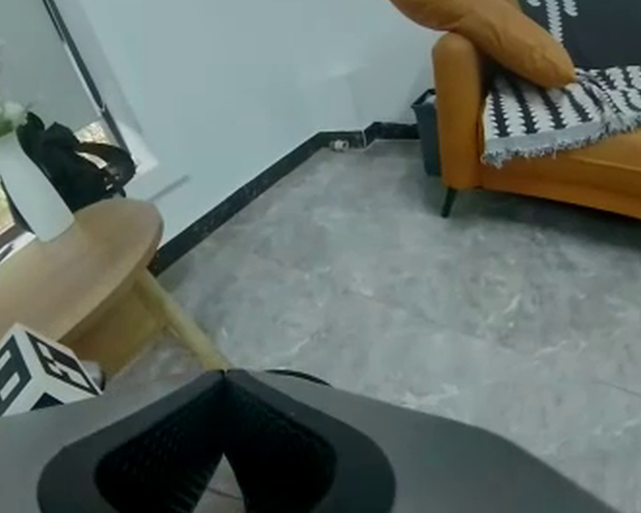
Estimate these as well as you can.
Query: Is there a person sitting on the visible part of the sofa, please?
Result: No, there isn't.
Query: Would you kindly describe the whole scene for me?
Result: This is an indoor room with a grey marble-look floor, pale walls and a dark skirting board. An orange sofa with a cushion and a black and white fringed throw is at the upper right, and a wooden table with a white vase is on the left. Part of a dark gripper fills the bottom of the view.
Query: So how far away from us is the wooden worktop at [53, 273] in this picture?
Result: 331 mm.
Query: Estimate how far from the lens pixel [4, 328] is.
Result: 247 mm.
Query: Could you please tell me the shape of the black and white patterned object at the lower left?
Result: A cube
Query: How much distance lies between the marker cube at [28, 374] and the wooden worktop at [53, 273], point to point?
Result: 364 mm.
